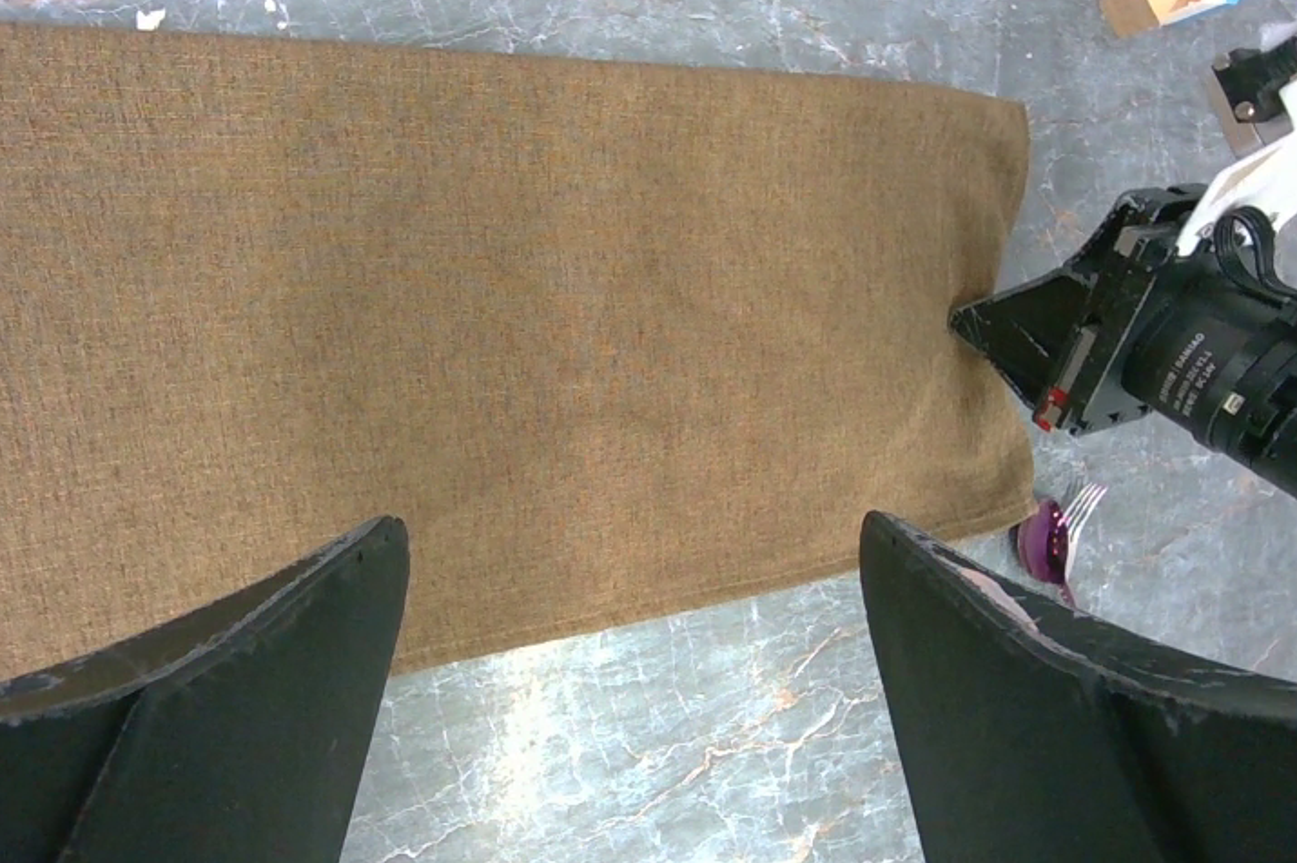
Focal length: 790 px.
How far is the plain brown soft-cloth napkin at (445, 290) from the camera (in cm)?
30.8
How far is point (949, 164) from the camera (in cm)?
40.0
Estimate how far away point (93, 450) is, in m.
0.26
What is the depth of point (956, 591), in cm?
10.4
